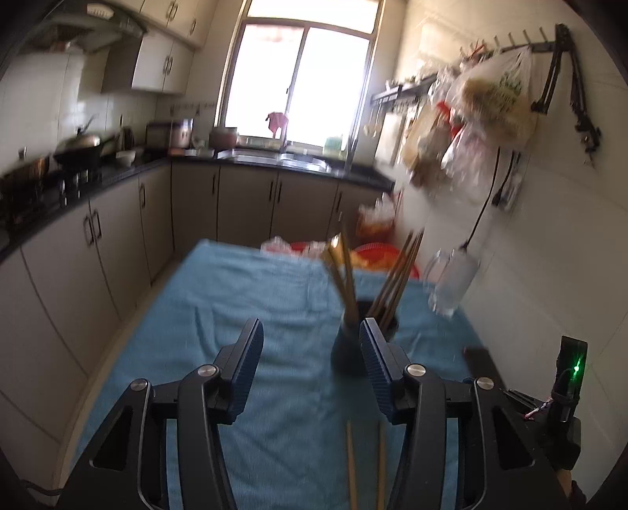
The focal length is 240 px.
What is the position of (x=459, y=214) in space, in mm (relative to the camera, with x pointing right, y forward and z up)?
(545, 767, 174)

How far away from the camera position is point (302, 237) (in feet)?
5.256

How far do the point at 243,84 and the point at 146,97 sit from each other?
2.802 ft

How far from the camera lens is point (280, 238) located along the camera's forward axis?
5.264 feet

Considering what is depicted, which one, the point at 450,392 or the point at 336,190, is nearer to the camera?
the point at 450,392

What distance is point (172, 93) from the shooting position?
4.337ft

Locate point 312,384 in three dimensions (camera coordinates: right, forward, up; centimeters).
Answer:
(0.0, 32.0, -17.8)

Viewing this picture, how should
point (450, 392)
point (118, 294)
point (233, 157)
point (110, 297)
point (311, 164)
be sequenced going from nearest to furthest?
point (450, 392) < point (110, 297) < point (118, 294) < point (233, 157) < point (311, 164)

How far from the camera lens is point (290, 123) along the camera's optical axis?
5.852ft

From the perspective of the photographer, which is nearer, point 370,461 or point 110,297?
point 370,461

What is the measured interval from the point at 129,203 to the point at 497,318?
5.215 ft

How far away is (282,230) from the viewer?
61.93 inches

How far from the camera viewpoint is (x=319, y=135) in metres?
1.841

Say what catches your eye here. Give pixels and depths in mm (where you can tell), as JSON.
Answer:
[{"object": "clear plastic bottle", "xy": [451, 283]}, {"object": "blue cloth", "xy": [251, 298], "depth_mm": 451}, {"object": "dark utensil holder", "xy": [345, 345], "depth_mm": 322}, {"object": "red basin", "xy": [377, 255], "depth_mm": 1043}]

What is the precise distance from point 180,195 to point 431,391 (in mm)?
1704

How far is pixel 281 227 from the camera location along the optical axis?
1561 mm

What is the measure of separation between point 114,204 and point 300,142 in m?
1.520

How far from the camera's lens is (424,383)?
0.226 ft
